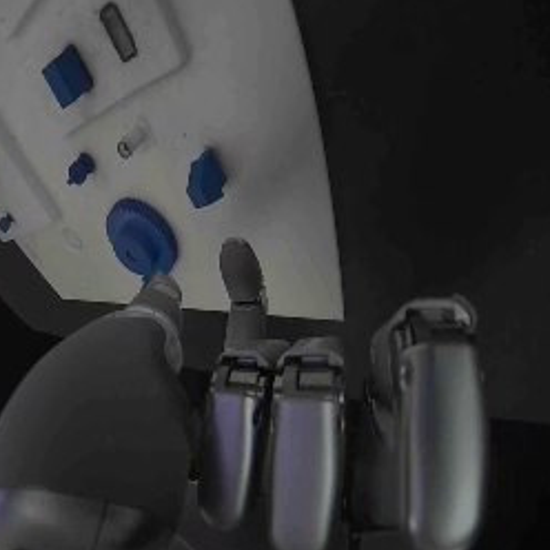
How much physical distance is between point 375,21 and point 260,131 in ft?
0.23

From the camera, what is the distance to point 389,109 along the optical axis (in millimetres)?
132

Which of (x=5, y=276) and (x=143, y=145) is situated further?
(x=5, y=276)

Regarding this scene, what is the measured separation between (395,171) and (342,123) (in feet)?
0.11

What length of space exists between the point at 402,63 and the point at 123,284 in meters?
0.29

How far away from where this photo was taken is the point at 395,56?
117 mm

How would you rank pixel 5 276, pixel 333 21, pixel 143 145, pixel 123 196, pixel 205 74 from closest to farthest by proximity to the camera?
pixel 333 21
pixel 205 74
pixel 143 145
pixel 123 196
pixel 5 276

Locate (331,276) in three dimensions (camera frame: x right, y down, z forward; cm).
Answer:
(3.7, 0.0, 20.1)

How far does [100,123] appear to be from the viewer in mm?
165

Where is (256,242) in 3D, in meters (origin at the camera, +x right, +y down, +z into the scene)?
(-0.012, -0.017, 0.202)

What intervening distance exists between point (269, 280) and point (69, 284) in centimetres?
28.3

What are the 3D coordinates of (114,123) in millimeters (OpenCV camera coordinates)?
(-96, -79, 163)

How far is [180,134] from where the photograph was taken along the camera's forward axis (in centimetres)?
16.0

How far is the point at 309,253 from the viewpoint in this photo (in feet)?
0.64

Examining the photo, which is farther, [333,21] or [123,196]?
[123,196]

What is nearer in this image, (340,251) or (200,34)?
(200,34)

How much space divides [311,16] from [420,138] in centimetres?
6.5

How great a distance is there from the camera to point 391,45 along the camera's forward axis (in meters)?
0.12

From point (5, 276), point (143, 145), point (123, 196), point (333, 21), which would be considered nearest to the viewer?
point (333, 21)

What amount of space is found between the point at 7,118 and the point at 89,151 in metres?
0.09

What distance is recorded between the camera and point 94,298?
13.15 inches

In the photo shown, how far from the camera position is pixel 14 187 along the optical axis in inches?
8.04

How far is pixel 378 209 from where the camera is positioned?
0.17 meters
